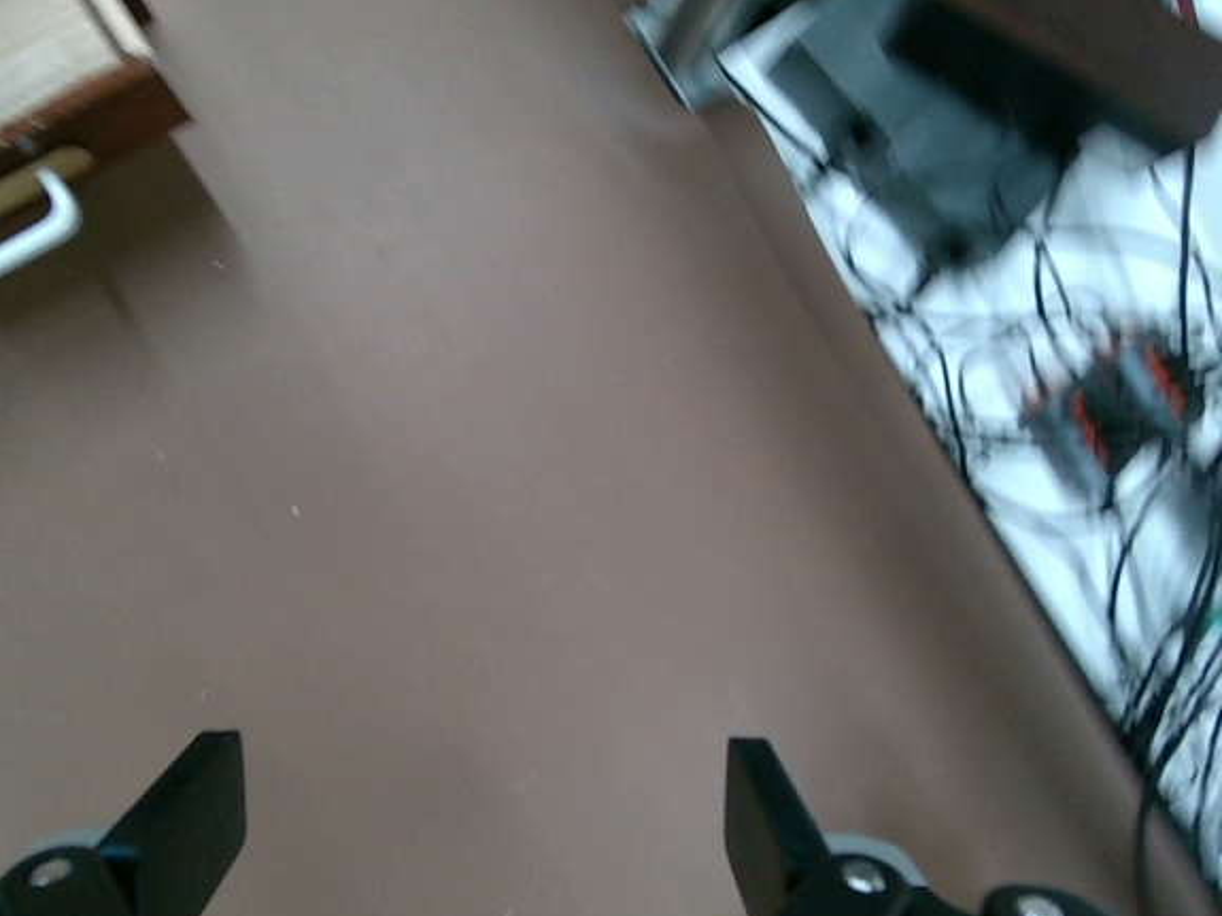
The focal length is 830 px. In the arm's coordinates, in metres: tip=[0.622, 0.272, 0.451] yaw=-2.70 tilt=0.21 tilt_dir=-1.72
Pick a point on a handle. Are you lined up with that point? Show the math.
Handle: at (62, 222)
Going straight down, the gripper lands at: (456, 572)
Error right in the picture ≈ -0.218 m
Error up in the picture ≈ 0.209 m
Picture right, in the arm's axes = (cos(yaw), sin(yaw)) = (cos(-2.70), sin(-2.70)) = (-0.904, -0.427)
Picture up, in the arm's axes = (-sin(yaw), cos(yaw)) = (0.427, -0.904)
Move = error right · picture right + error up · picture up = -0.218 · (-0.904, -0.427) + 0.209 · (0.427, -0.904) = (0.286, -0.096) m
Goal = tip + move = (0.622, 0.272) + (0.286, -0.096) = (0.908, 0.176) m
Length of the move = √(0.286² + (-0.096)²) = 0.302 m
Lined up (within 0.02 m)? 0.302 ≥ 0.02, so no
